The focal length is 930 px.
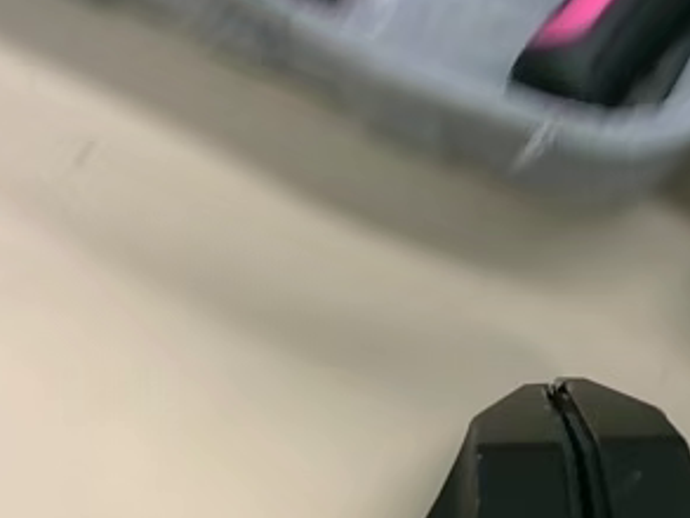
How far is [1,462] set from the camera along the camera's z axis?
0.104 metres

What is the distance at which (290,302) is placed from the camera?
108 millimetres

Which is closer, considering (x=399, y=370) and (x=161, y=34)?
(x=399, y=370)

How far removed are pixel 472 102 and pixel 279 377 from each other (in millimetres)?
37

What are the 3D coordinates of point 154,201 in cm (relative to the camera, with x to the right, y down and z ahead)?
(-2.3, -0.7, 11.6)

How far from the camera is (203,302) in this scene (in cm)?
11.0

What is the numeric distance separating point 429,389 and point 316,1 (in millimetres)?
46

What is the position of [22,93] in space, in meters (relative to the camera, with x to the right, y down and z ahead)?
(-0.040, -0.021, 0.125)

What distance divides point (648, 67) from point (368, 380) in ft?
0.158

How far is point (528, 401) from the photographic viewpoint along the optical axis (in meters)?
0.093

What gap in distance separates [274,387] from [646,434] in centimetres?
4.3

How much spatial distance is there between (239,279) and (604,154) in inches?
1.74

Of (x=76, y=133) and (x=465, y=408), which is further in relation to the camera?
(x=76, y=133)

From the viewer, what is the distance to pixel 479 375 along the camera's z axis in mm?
102

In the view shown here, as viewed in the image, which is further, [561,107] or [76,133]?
[76,133]

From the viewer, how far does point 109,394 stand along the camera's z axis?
4.17 inches

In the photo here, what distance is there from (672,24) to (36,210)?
3.08 inches

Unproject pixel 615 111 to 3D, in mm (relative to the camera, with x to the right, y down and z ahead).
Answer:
(30, -17, 102)

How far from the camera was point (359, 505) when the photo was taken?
0.097 metres

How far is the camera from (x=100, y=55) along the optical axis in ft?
0.410

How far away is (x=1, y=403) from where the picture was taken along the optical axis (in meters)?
0.107
